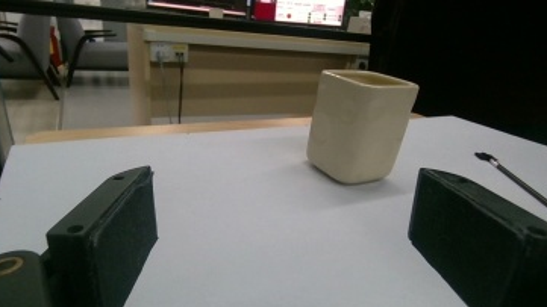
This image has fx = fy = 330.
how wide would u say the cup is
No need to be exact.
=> Approximately 10 centimeters.
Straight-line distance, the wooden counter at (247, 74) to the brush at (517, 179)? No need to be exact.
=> roughly 143 centimeters
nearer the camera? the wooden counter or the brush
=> The brush is closer.
